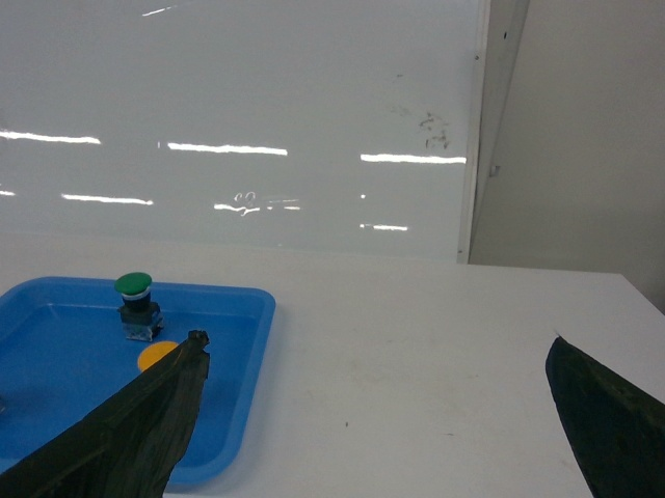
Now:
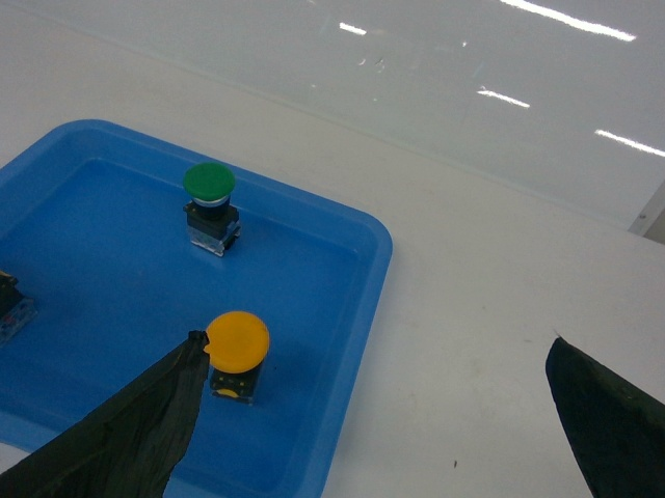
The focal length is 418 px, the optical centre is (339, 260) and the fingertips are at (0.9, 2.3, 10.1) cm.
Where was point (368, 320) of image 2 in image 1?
[261, 349]
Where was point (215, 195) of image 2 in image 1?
[139, 289]
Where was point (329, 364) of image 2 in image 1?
[238, 383]
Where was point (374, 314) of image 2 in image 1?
[266, 345]
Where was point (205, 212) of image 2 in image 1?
[133, 305]
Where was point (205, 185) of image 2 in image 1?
[130, 284]
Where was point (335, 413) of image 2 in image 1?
[243, 406]
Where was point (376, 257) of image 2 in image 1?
[264, 311]
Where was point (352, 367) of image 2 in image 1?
[253, 378]
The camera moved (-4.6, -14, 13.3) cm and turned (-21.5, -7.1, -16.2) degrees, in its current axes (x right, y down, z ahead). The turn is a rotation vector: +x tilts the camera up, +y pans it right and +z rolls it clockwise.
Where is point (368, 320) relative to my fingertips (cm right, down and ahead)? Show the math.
Match in image 1: (261, 349)
Lens distortion: small
With the camera's turn undone = (261, 349) rotated by (21.5, 7.1, 16.2) degrees = (314, 174)
Parallax in y = 174 − 320 = -146 px
Pixels from centre = 174 − 260 = -86 px
Depth = (focal length × move down − pixels from centre × move ahead) / parallax = (418 × (-14) − (-86) × 13.3) / (-146) = (-5852 − (-1143.8)) / (-146) = -4708.2 / (-146) = 32.2 cm
Right of the camera = (x − centre x) × depth / focal length = (368 − 339) × 32.2 / 418 = 2.2 cm
Down from the camera = (y − centre y) × depth / focal length = (320 − 260) × 32.2 / 418 = 4.6 cm
Offset = (right, down, depth) − fingertips = (2.2, 4.6, 32.2) − (0.9, 2.3, 10.1) = (1.3, 2.3, 22.1) cm
Would closing now pinch that exact spot? no
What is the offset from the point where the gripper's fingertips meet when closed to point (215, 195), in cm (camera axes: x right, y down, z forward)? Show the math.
Match in image 1: (139, 289)
Lens distortion: small
With the camera's turn undone = (139, 289) rotated by (21.5, 7.1, 16.2) degrees = (210, 80)
Parallax in y = 80 − 195 = -115 px
Pixels from centre = 80 − 260 = -180 px
Depth = (focal length × move down − pixels from centre × move ahead) / parallax = (418 × (-14) − (-180) × 13.3) / (-115) = (-5852 − (-2394)) / (-115) = -3458 / (-115) = 30.1 cm
Right of the camera = (x − centre x) × depth / focal length = (215 − 339) × 30.1 / 418 = -8.9 cm
Down from the camera = (y − centre y) × depth / focal length = (195 − 260) × 30.1 / 418 = -4.7 cm
Offset = (right, down, depth) − fingertips = (-8.9, -4.7, 30.1) − (0.9, 2.3, 10.1) = (-9.8, -7.0, 20.0) cm
Would closing now pinch that exact spot? no
